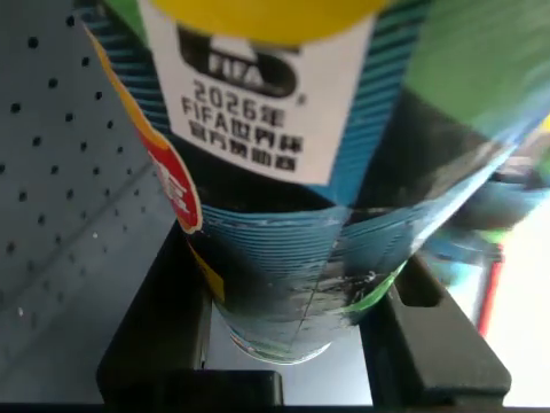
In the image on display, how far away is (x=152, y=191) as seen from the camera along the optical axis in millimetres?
297

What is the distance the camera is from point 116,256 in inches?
11.21

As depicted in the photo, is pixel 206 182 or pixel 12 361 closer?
pixel 206 182

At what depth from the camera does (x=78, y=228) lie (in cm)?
23.4

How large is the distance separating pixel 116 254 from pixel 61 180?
0.095m

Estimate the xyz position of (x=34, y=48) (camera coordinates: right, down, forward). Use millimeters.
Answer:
(-105, -69, 157)

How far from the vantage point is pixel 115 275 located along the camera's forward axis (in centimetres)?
28.8

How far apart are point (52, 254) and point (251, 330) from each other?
0.185 m

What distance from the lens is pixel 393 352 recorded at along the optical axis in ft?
0.255

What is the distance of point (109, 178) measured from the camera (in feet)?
0.791

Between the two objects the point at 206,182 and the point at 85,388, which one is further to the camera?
the point at 85,388

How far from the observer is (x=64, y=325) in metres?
0.258

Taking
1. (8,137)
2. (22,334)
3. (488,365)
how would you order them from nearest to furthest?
(488,365), (8,137), (22,334)

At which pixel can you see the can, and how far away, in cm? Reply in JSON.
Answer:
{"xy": [293, 195], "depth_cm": 4.8}

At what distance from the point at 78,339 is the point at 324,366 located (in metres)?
0.177

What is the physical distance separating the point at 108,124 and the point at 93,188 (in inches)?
1.67

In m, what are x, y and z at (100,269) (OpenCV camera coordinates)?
(-0.132, 0.047, 0.273)

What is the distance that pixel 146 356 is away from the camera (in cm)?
6.8
